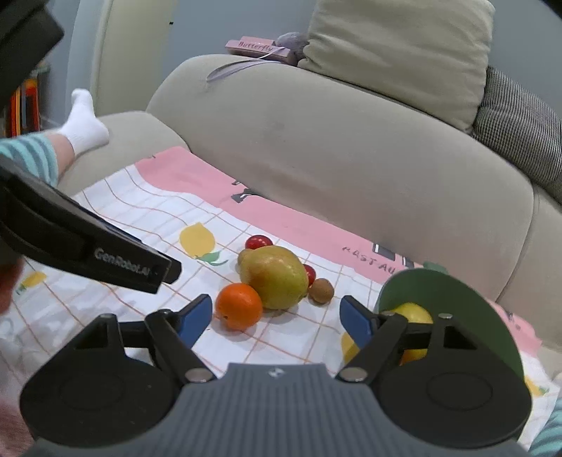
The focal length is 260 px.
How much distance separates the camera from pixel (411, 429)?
3.7 centimetres
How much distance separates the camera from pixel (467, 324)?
24.3 centimetres
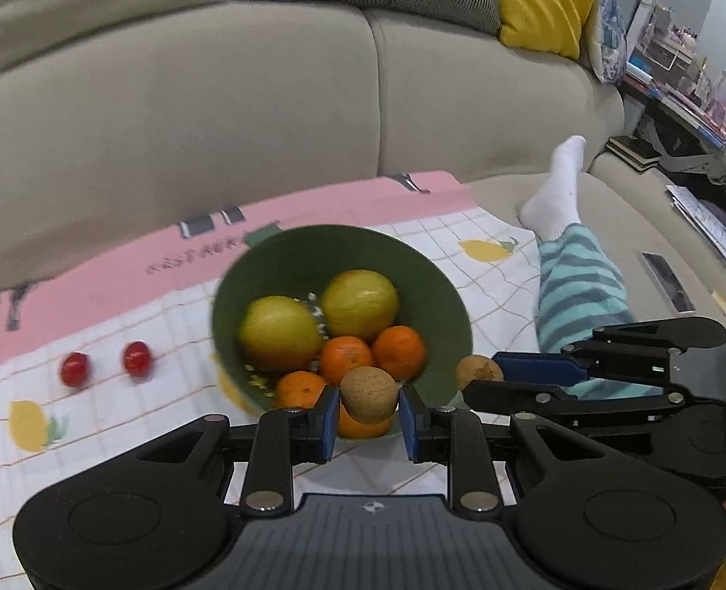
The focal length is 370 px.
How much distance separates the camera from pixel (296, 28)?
39.5 centimetres
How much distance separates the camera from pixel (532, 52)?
61.4 centimetres
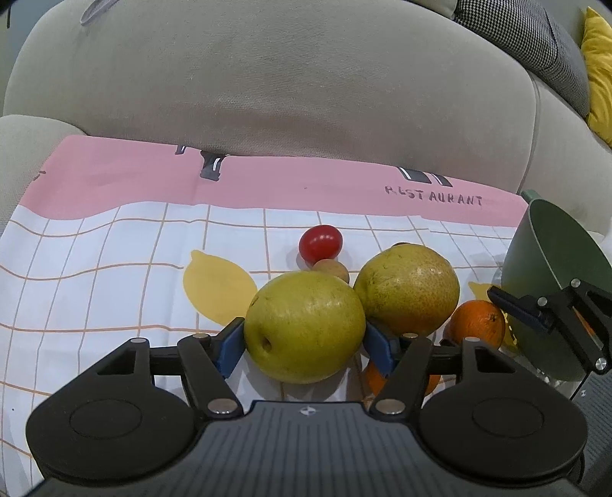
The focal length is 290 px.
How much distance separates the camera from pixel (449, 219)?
30.5 centimetres
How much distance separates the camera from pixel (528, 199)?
21.5 centimetres
